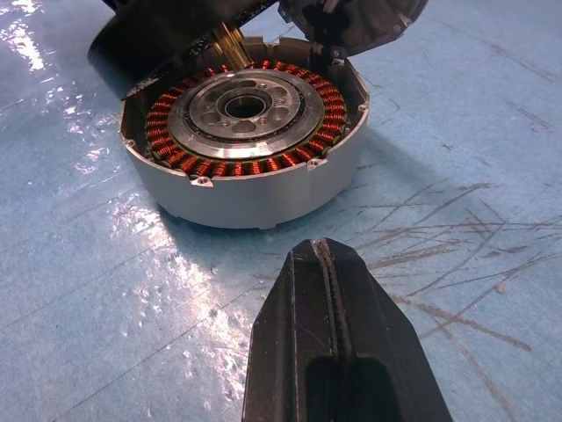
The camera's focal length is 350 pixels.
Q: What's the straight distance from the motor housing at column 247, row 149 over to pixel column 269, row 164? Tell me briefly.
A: Approximately 1.0 cm.
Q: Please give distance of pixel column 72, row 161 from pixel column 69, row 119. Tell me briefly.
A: That's roughly 3.6 cm.
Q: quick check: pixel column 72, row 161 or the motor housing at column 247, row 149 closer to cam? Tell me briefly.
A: Should be the motor housing at column 247, row 149.
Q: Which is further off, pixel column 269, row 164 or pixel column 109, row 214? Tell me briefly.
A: Farther: pixel column 109, row 214
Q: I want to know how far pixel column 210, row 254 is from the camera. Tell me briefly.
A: Depth: 12.8 cm.
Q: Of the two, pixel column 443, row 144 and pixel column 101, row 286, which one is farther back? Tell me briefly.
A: Pixel column 443, row 144 is the farther one.
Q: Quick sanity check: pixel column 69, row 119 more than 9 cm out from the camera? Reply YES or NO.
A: YES.
